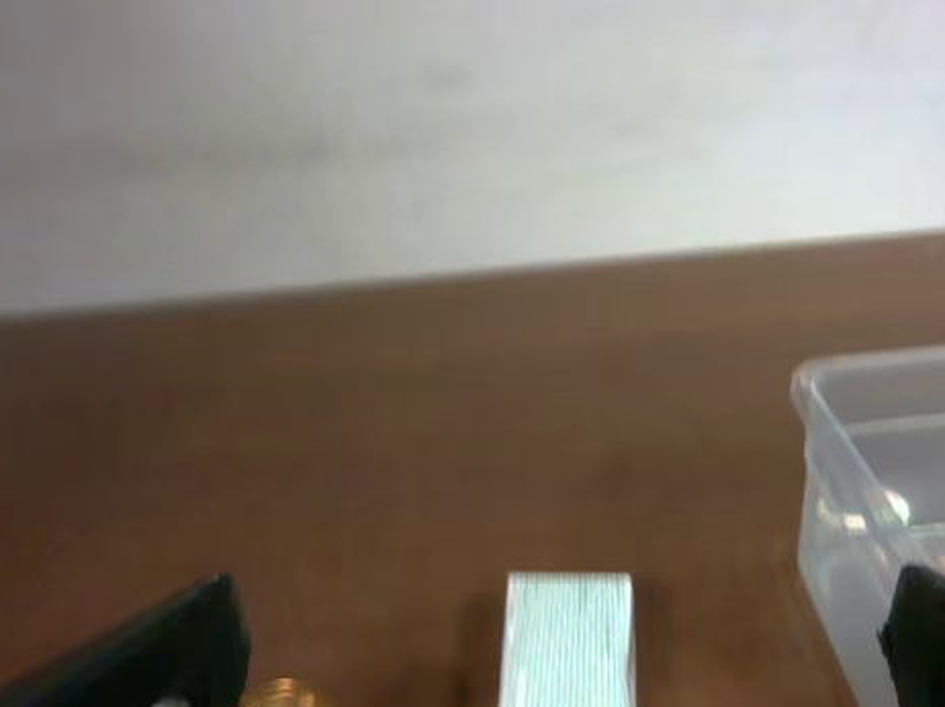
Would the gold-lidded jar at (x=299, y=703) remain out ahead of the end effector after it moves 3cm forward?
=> yes
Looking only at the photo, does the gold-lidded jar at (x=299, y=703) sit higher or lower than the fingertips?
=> lower
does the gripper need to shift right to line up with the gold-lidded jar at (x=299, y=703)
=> no
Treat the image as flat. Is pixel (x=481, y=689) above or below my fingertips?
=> below
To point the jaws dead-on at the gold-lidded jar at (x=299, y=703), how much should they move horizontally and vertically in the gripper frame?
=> 8.5cm to the left, then 11.2cm down
